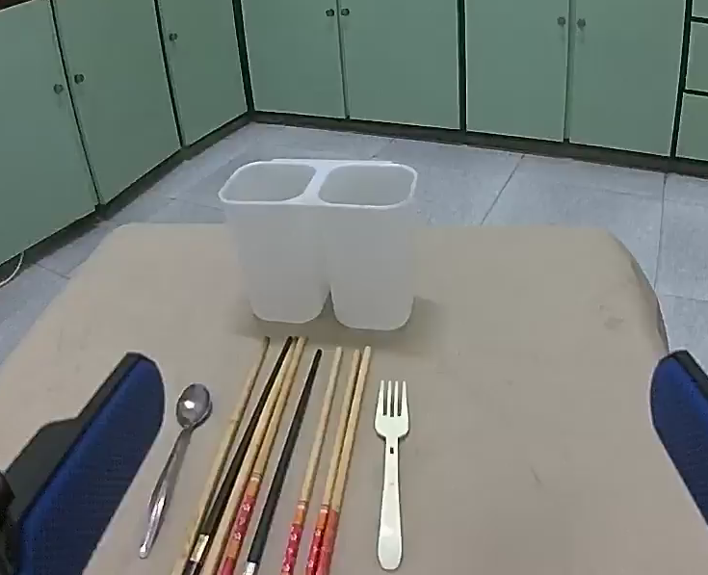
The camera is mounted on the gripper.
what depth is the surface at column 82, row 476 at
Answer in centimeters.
8.6 cm
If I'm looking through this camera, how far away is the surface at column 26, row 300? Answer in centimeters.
146.3 cm
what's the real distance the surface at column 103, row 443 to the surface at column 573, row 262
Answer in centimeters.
51.7 cm
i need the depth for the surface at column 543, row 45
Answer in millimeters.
1670 mm
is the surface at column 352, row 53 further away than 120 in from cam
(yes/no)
No
